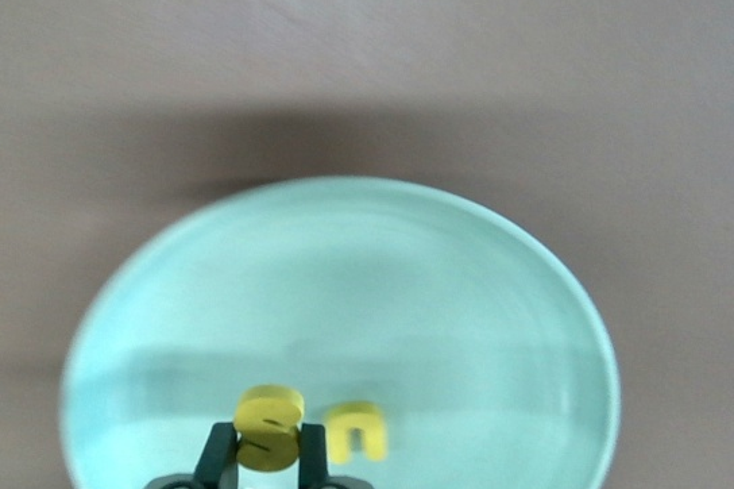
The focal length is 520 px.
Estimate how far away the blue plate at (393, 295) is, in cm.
17.8
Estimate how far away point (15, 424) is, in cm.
21.9
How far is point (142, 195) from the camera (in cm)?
18.4
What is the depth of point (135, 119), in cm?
17.6
